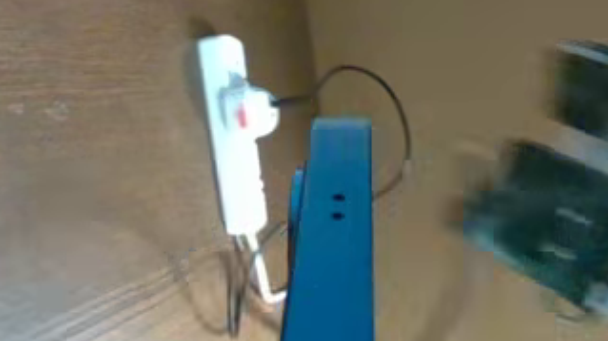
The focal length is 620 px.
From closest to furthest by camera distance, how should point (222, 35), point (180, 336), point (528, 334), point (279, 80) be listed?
point (180, 336) → point (222, 35) → point (279, 80) → point (528, 334)

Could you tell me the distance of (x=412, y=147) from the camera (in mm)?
994

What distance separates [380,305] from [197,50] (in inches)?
23.47

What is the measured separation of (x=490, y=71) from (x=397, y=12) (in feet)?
0.57

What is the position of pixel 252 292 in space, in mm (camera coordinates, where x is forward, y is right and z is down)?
(702, -58, 139)

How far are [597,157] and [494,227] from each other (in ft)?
0.29

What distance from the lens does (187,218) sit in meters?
0.59

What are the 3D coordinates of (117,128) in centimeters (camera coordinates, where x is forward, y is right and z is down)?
(49.7, -14.6, -3.2)

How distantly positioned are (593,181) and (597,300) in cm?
6.1

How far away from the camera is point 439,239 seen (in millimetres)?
995

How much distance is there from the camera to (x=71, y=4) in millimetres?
462

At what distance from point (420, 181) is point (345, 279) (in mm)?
923

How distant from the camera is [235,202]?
655 mm

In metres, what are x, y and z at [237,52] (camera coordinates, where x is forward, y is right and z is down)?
(0.664, -0.069, -0.124)

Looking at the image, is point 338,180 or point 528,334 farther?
point 528,334

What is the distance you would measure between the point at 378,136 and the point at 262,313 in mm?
407

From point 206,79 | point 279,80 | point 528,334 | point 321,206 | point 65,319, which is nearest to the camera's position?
point 321,206

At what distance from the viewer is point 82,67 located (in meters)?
0.47

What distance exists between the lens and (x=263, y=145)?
780 mm

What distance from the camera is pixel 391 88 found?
0.99 m

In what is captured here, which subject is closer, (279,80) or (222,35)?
(222,35)

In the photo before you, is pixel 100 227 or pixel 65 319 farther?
pixel 100 227

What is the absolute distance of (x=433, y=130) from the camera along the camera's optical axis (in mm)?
976
